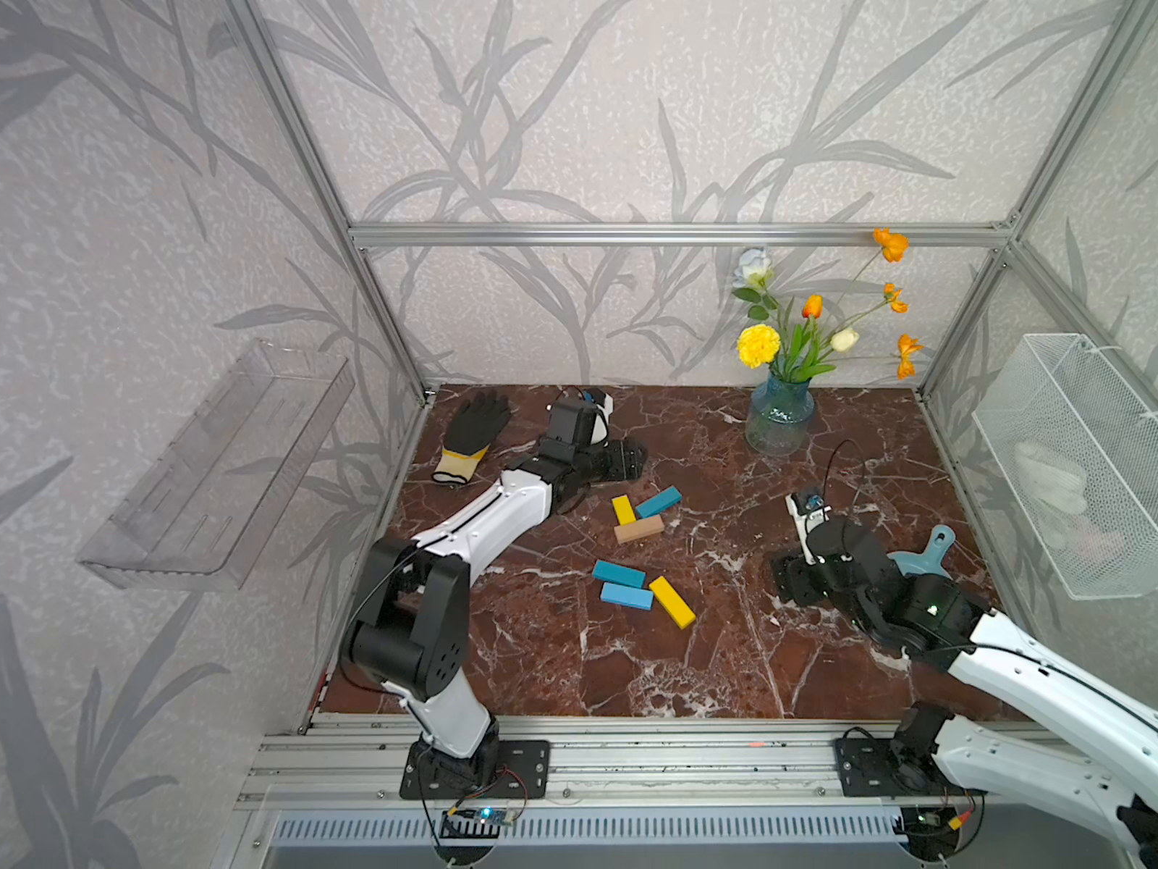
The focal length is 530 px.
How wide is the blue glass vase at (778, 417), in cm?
11.2
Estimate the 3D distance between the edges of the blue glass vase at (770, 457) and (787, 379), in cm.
18.7
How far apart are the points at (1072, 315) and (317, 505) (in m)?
1.262
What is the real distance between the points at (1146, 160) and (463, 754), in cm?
117.7
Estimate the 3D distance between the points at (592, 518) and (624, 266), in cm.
49.2
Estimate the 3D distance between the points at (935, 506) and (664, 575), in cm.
55.3
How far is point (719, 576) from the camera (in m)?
0.943
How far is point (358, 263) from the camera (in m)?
0.981
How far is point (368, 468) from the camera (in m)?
1.074
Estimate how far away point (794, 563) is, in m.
0.668
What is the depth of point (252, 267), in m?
0.765
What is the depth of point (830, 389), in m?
1.241
